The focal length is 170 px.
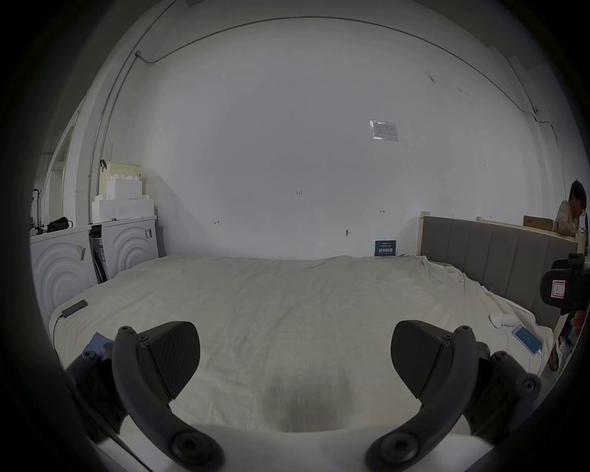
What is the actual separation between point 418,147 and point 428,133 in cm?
22.4

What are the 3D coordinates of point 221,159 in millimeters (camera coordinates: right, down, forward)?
(-573, -603, 1190)

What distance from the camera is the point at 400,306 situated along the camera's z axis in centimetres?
51.3

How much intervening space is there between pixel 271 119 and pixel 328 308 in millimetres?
1292

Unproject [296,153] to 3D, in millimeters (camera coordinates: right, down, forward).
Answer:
(6, -589, 1150)

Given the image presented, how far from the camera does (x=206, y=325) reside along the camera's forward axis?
442mm

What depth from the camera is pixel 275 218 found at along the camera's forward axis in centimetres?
122.9

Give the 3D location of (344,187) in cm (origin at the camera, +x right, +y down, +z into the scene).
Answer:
(34.1, -34.7, 116.3)

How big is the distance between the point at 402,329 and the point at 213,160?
4.851 ft

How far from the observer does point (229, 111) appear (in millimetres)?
1118

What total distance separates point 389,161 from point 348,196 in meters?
0.440

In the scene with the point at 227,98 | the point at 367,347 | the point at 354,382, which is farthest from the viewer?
the point at 227,98

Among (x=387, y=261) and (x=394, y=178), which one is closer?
(x=387, y=261)

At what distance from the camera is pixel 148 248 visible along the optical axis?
1.090 metres

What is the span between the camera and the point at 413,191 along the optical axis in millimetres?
1121

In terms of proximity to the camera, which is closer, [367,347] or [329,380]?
[329,380]

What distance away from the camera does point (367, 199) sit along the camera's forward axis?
1.164 metres

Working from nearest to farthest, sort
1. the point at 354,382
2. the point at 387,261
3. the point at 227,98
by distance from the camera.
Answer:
the point at 354,382, the point at 387,261, the point at 227,98

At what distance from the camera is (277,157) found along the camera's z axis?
1.163 m

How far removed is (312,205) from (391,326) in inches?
36.57

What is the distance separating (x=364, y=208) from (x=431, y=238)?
529 mm

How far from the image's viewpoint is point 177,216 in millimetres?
1286
